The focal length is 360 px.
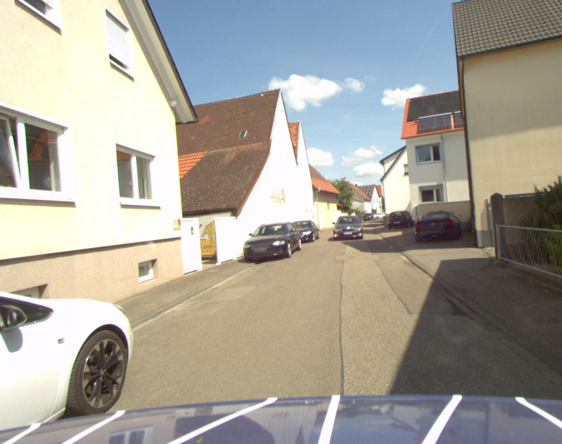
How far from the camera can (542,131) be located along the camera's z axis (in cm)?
1023

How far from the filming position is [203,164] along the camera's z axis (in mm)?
21892

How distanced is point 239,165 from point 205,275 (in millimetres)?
9365

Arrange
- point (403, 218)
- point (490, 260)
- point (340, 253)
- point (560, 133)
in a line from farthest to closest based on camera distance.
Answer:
1. point (403, 218)
2. point (340, 253)
3. point (560, 133)
4. point (490, 260)

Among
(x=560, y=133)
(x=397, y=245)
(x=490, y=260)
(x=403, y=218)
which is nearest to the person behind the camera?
(x=490, y=260)

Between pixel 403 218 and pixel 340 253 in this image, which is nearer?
pixel 340 253

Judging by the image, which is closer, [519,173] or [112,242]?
[112,242]

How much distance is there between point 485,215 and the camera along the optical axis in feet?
36.8

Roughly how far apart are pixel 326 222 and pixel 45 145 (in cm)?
3762

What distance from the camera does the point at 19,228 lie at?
617 centimetres

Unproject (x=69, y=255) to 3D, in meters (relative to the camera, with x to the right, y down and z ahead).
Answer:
(-3.68, 0.60, 7.13)

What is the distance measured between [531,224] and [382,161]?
3338 centimetres

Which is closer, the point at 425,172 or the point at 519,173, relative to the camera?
the point at 519,173

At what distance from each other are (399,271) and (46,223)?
8054 millimetres

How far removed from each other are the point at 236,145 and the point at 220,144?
131cm

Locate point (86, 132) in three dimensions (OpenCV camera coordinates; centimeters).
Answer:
(-373, -178, 780)

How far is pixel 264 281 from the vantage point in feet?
33.5

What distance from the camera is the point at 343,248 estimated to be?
1686 centimetres

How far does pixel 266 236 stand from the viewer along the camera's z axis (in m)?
16.4

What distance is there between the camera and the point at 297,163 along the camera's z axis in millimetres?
30189

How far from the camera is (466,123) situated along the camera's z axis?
461 inches

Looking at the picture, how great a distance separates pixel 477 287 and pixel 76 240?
25.5 ft

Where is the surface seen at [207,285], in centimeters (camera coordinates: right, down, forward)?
(-192, 174, 1045)
